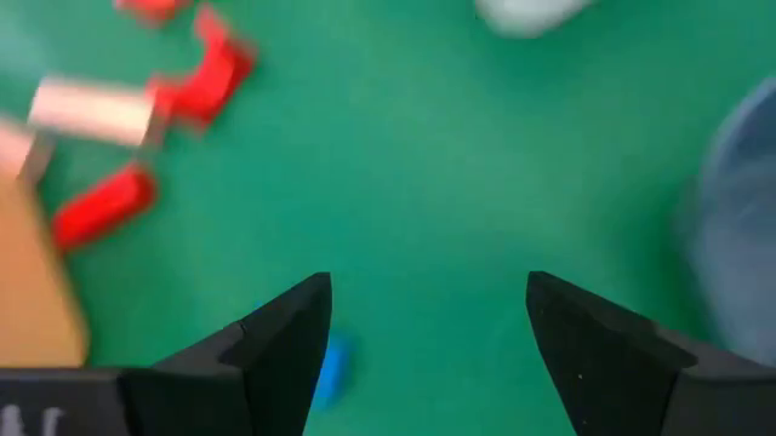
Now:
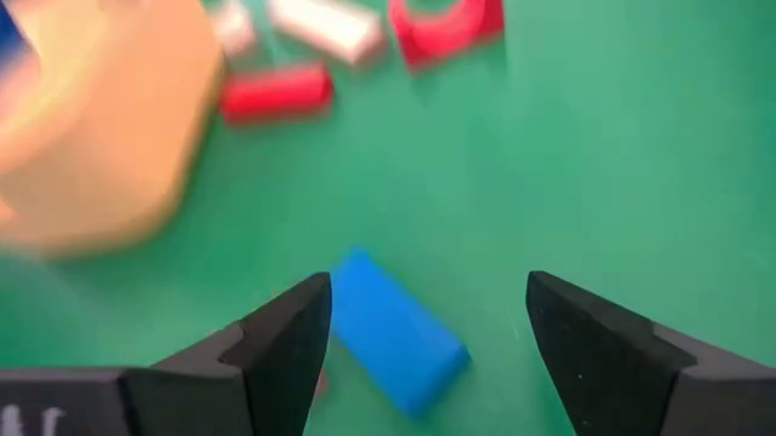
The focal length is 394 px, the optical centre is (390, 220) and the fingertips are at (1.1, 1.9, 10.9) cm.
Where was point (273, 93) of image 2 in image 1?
[99, 203]
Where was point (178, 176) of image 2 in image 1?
[74, 317]
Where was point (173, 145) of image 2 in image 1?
[50, 301]
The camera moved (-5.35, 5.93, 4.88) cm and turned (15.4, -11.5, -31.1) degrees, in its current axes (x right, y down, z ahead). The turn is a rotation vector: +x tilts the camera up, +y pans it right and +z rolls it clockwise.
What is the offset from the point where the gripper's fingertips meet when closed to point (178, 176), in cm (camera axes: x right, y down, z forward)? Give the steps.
Same point in image 1: (74, 317)
Lens distortion: small
With the camera's turn undone = (74, 317) rotated by (-15.4, 11.5, 31.1) degrees = (145, 263)
Parallax in y = 263 − 176 = 87 px
Pixels from centre = 263 − 220 = 43 px
Depth = (focal length × move down − pixels from centre × move ahead) / parallax = (394 × 5.93 − 43 × 4.88) / 87 = (2336.42 − 209.84) / 87 = 2126.58 / 87 = 24.4 cm
Right of the camera = (x − centre x) × depth / focal length = (178 − 390) × 24.4 / 394 = -13.1 cm
Down from the camera = (y − centre y) × depth / focal length = (176 − 220) × 24.4 / 394 = -2.7 cm
From the fingertips = (right, down, depth) − fingertips = (-13.1, -2.7, 24.4) − (1.1, 1.9, 10.9) = (-14.2, -4.6, 13.5) cm
Would the fingertips close on that exact spot? no
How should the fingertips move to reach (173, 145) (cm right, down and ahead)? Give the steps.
Same point in image 1: (50, 301)
Lens distortion: small
With the camera's turn undone = (50, 301) rotated by (-15.4, 11.5, 31.1) degrees = (140, 240)
Parallax in y = 240 − 145 = 95 px
Pixels from centre = 240 − 220 = 20 px
Depth = (focal length × move down − pixels from centre × move ahead) / parallax = (394 × 5.93 − 20 × 4.88) / 95 = (2336.42 − 97.6) / 95 = 2238.82 / 95 = 23.6 cm
Right of the camera = (x − centre x) × depth / focal length = (173 − 390) × 23.6 / 394 = -13.0 cm
Down from the camera = (y − centre y) × depth / focal length = (145 − 220) × 23.6 / 394 = -4.5 cm
From the fingertips = (right, down, depth) − fingertips = (-13.0, -4.5, 23.6) − (1.1, 1.9, 10.9) = (-14.1, -6.4, 12.7) cm
Would the fingertips close on that exact spot? no
